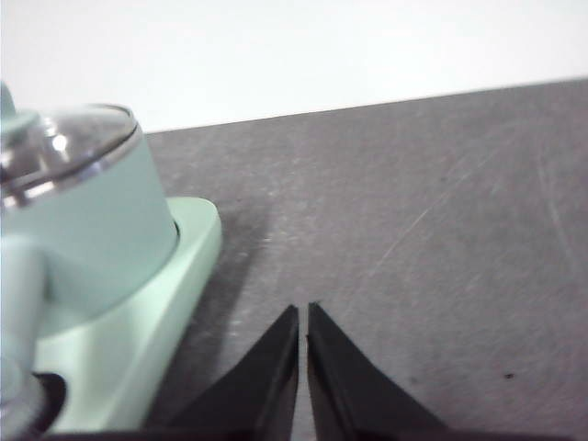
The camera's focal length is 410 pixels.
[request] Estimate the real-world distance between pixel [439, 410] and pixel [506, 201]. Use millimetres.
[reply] The 3D distance between pixel [439, 410] and pixel [506, 201] comes to 228 mm.
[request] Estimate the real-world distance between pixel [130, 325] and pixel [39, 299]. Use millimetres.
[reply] The 3D distance between pixel [130, 325] and pixel [39, 299] comes to 53 mm.
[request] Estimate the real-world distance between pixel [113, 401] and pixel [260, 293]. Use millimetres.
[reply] The 3D distance between pixel [113, 401] and pixel [260, 293] comes to 145 mm.
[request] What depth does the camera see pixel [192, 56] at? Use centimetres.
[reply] From where the picture was taken, pixel [192, 56] is about 68.4 cm away.
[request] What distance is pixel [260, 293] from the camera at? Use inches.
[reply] The depth of pixel [260, 293] is 13.0 in.
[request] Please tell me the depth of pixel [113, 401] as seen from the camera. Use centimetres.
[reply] From the viewpoint of this photo, pixel [113, 401] is 20.0 cm away.
